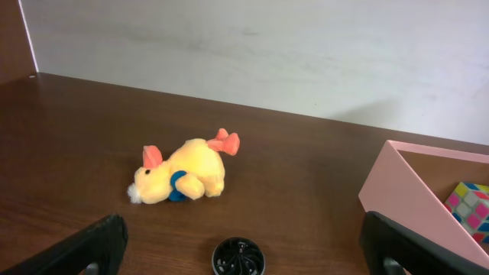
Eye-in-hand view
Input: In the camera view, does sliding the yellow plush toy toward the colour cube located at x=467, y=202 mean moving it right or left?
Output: right
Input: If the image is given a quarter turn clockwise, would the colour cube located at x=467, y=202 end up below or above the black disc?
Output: below
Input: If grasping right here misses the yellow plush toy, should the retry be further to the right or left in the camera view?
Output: left
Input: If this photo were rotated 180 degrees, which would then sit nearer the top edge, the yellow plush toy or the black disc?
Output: the black disc
